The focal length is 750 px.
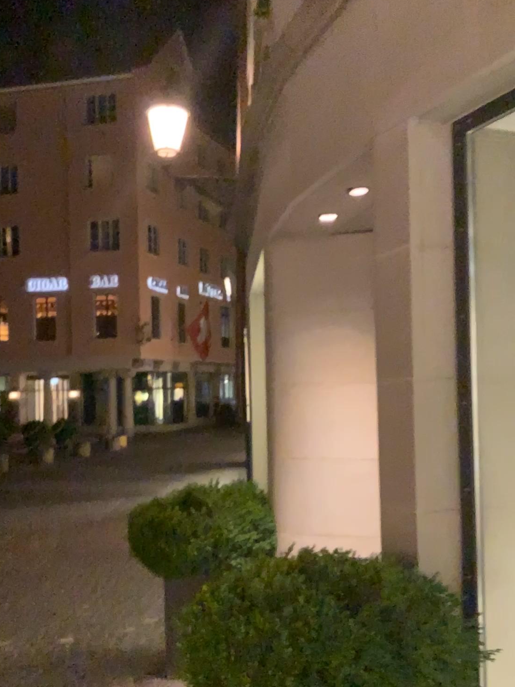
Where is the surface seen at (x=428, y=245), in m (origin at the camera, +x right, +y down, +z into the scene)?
(0.60, -0.35, 2.70)

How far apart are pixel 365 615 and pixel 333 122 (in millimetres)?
2001

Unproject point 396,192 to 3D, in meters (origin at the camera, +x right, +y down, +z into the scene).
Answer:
(0.49, -0.54, 2.71)

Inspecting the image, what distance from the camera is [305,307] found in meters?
4.60

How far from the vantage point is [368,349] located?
4.54 meters

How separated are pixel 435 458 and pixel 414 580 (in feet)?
1.61

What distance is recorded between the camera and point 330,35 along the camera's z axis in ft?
10.5

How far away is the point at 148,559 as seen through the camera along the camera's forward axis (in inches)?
179

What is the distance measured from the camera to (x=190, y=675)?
2.14m

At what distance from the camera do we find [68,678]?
14.5ft

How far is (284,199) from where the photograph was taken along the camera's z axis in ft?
12.7

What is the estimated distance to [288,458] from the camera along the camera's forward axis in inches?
180

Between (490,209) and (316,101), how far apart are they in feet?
3.19

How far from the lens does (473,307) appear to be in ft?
9.07

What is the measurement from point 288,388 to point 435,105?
2.37 meters

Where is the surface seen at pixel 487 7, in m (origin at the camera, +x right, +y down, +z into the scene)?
(0.67, -0.97, 2.24)

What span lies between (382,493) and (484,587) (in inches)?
22.5

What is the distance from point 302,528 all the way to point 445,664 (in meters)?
2.39
